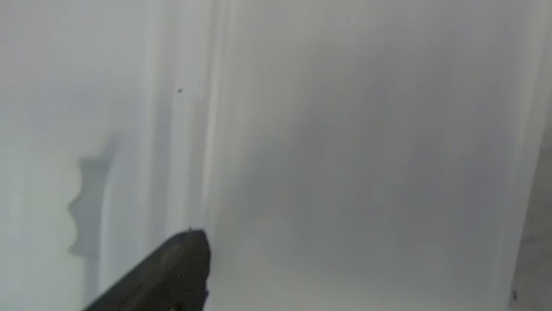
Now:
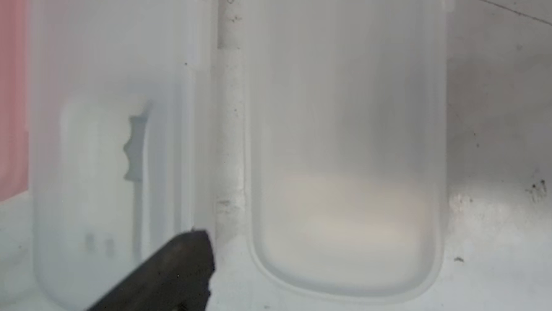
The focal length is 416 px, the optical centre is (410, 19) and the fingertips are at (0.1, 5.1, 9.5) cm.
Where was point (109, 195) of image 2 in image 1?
[44, 271]
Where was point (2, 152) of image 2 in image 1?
out of view
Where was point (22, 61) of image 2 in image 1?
out of view
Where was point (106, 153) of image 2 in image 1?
[40, 210]
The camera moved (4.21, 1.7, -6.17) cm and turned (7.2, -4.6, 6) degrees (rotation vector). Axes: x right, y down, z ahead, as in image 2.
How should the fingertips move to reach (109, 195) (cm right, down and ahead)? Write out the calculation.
Match in image 1: (44, 271)
Lens distortion: small
Without the rotation = (44, 271) rotated by (-7.2, 4.6, -6) degrees = (100, 366)
Shift in y = 366 - 195 = 171 px
Pixels from centre = 366 - 19 = 347 px
Depth = (focal length * move down - pixels from centre * move ahead) / shift = (416 * 1.7 - 347 * (-6.17)) / 171 = (707.2 - (-2140.99)) / 171 = 2848.19 / 171 = 16.7 cm
Right of the camera ≈ -12.1 cm
Down from the camera ≈ 6.6 cm
Offset = (right, down, depth) - fingertips = (-12.1, 6.6, 16.7) - (0.1, 5.1, 9.5) = (-12.2, 1.5, 7.2) cm
Between the fingers? no
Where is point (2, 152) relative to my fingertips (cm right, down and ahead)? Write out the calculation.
Match in image 1: out of view, so can't triangulate
Depth ≈ 17.5 cm
Right of the camera ≈ -17.2 cm
Down from the camera ≈ 5.2 cm
Offset = (right, down, depth) - fingertips = (-17.2, 5.2, 17.5) - (0.1, 5.1, 9.5) = (-17.3, 0.1, 8.0) cm
Between the fingers? no
